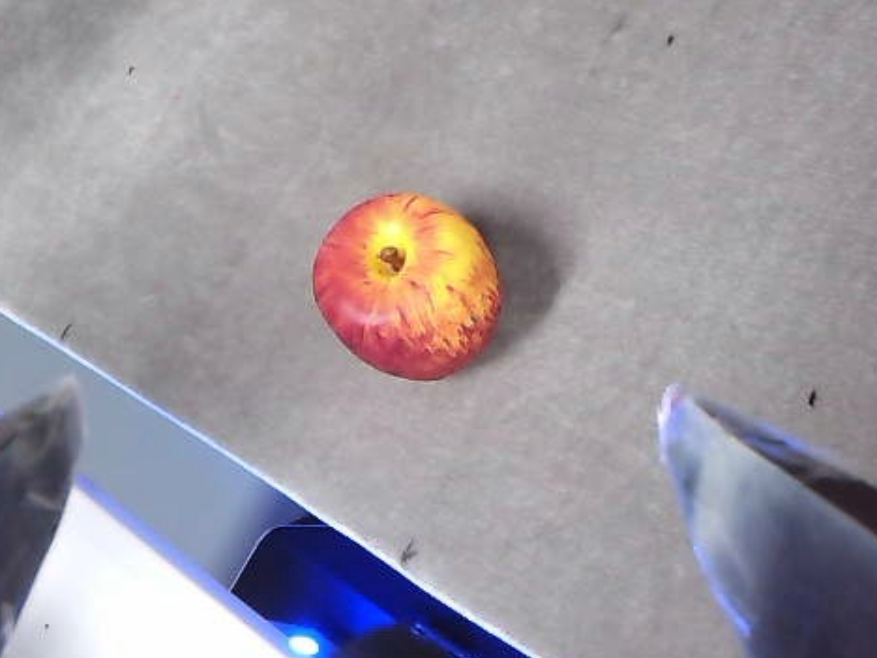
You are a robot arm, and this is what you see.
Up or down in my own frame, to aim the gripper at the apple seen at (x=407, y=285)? down
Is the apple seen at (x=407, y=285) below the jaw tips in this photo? no
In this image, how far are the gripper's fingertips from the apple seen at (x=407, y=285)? 18.0 cm
